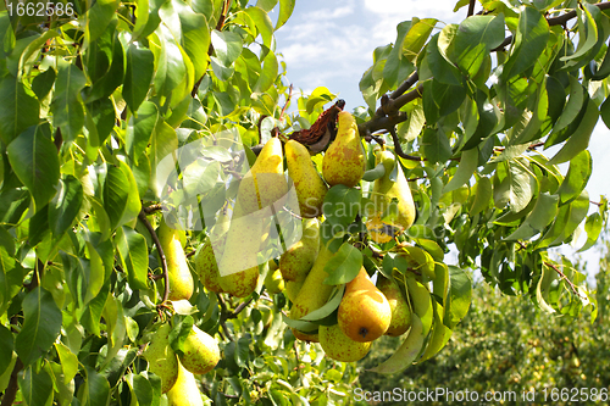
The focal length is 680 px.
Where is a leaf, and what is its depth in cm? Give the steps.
Pixel: (35, 162)
Edges: (28, 128), (44, 205)
Apparent span = sqrt((44 - 28)^2 + (205 - 128)^2) = 79 px
True span ≈ 7.3 cm
Distance from the camera = focal length * true span / apparent span = 680 * 7.3 / 79 = 62.8 cm
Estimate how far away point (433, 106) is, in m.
0.789
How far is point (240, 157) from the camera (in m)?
0.927
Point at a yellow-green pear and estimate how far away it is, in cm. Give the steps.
Pixel: (312, 290)
Edges: (298, 337), (326, 246)
Apparent span = sqrt((326 - 298)^2 + (337 - 246)^2) = 95 px
True span ≈ 12.6 cm
Distance from the camera = focal length * true span / apparent span = 680 * 12.6 / 95 = 90.2 cm
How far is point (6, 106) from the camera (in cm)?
65.1
